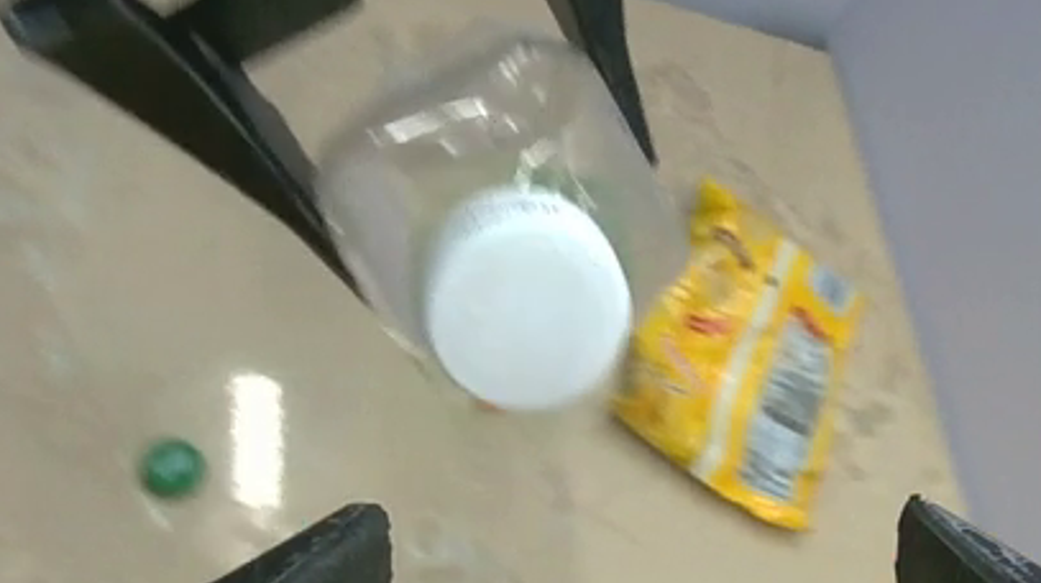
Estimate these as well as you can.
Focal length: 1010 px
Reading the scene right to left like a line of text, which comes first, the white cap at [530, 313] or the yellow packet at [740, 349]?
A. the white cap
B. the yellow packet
B.
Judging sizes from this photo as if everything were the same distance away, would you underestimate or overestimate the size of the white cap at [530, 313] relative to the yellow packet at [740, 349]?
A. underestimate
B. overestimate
B.
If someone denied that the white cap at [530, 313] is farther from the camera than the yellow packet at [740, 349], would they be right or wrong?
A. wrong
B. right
B.
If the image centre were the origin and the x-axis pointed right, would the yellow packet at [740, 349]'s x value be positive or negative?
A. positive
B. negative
A.
